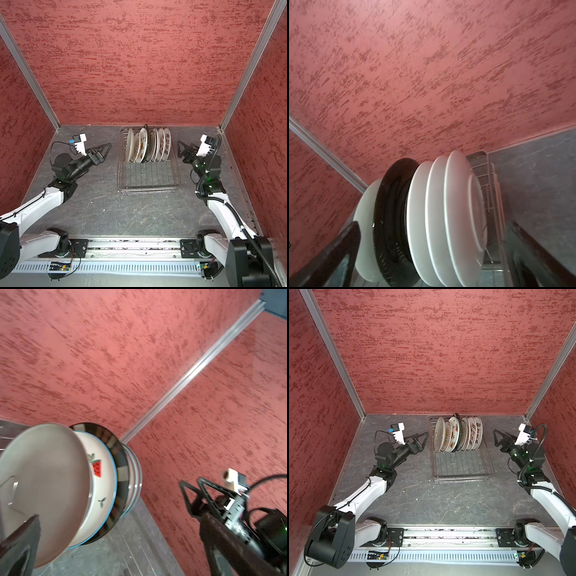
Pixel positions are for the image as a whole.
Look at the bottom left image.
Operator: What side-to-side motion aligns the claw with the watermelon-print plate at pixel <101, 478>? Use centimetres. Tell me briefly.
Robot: Best guess: 3.2 cm to the left.
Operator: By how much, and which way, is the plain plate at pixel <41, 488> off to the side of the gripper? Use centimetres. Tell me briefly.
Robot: Close to 12.7 cm to the left.
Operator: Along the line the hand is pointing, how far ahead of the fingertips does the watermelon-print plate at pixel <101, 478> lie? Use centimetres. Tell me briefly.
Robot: Roughly 18.5 cm.
